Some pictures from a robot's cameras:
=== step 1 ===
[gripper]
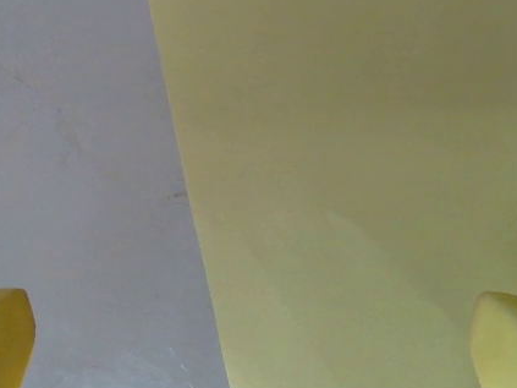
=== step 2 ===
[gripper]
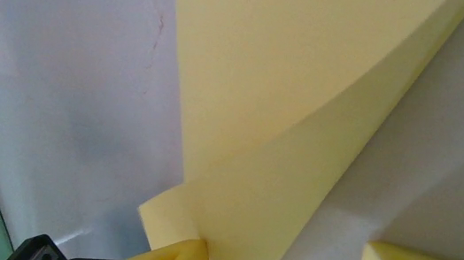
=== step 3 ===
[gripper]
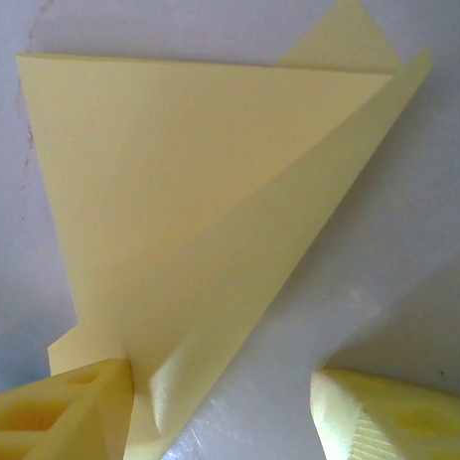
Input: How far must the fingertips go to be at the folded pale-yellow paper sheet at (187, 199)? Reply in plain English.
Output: That's about 4.4 centimeters.
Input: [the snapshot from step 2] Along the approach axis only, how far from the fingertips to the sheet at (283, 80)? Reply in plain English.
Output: About 2.1 centimeters along the axis.
